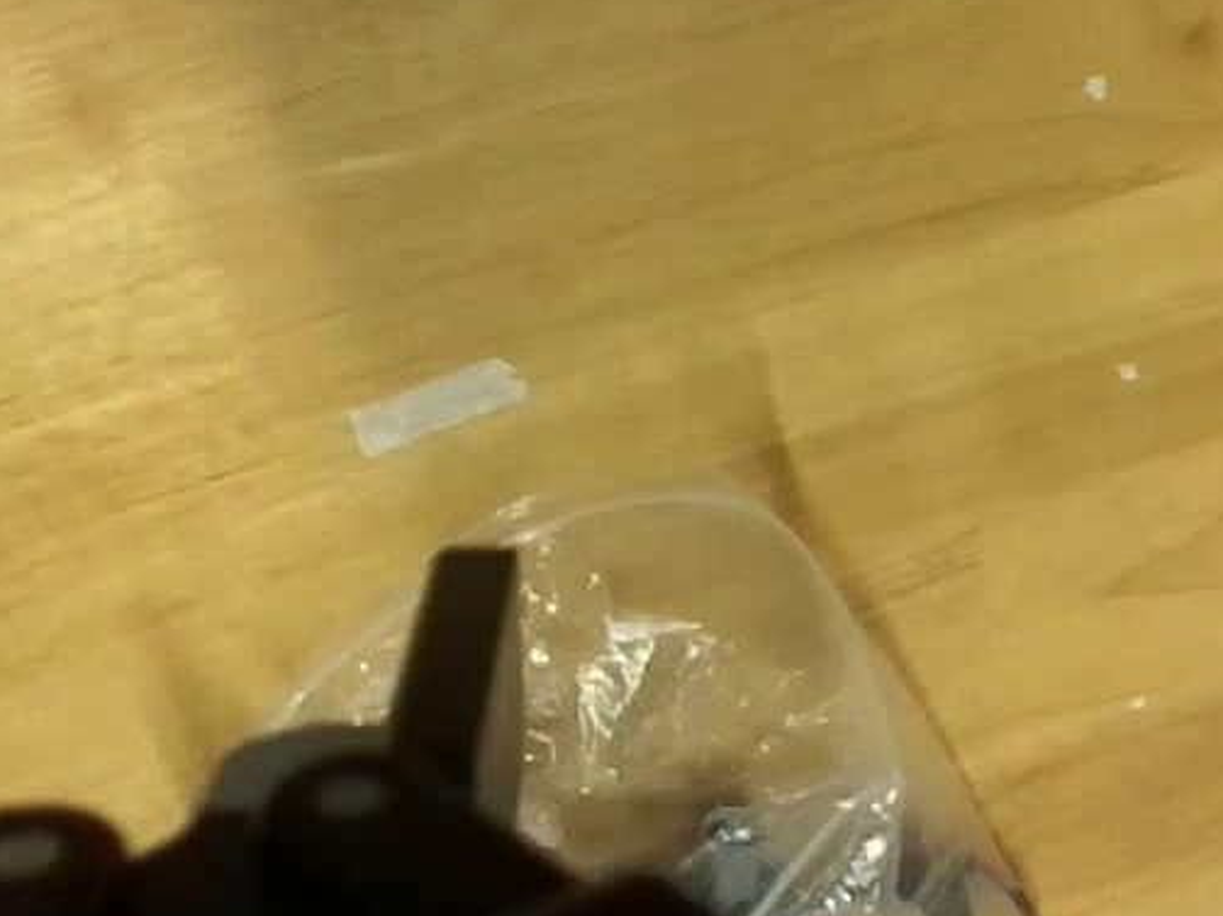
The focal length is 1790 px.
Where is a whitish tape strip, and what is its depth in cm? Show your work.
Position in the image: (481, 388)
Endpoints: (357, 436), (516, 376)
Apparent span = √((516 − 357)² + (436 − 376)²) = 170 px
True span ≈ 3.9 cm
Depth = focal length × true span ÷ apparent span = 1790 × 3.9 ÷ 170 = 41.1 cm
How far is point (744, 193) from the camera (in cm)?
40.4
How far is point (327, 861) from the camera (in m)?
0.107
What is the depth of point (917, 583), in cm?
46.2
